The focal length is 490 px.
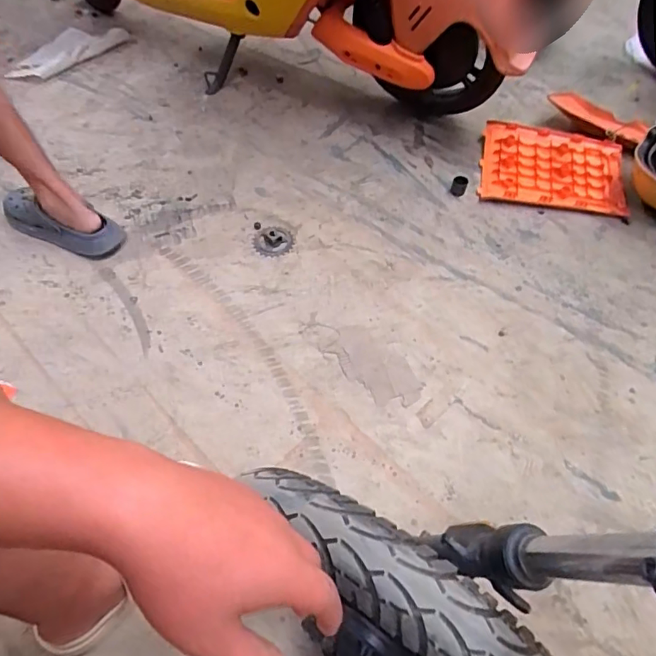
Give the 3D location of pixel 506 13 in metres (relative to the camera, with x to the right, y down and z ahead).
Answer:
(0.353, -0.623, 0.971)

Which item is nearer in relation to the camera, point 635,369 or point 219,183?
point 635,369

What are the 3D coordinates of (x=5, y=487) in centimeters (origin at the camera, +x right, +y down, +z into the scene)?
(-13.8, 6.8, 21.0)

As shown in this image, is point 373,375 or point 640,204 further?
point 640,204

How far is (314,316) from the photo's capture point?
0.931 m

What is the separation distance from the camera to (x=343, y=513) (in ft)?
1.215

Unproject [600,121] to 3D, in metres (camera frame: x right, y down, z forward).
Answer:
(0.704, -0.533, 1.266)

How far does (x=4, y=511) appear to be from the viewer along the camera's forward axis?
0.211m

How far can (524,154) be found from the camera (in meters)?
1.191

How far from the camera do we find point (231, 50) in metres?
1.400

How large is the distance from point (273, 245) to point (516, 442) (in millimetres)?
603

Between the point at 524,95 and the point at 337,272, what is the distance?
86.4cm

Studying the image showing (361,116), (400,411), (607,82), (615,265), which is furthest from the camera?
(607,82)

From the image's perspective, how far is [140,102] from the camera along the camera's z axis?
1253mm

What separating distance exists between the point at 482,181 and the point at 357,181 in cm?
29.0

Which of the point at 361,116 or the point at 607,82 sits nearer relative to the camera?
the point at 361,116

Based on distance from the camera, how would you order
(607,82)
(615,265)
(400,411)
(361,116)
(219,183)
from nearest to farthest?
(400,411)
(615,265)
(219,183)
(361,116)
(607,82)

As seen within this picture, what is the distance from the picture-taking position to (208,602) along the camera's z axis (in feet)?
0.768

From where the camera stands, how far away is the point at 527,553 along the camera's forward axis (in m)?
0.345

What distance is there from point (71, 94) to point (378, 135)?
788 mm

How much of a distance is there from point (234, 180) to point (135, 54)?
0.529 meters

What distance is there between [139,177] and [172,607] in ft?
3.533

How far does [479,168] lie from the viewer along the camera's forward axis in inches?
46.27
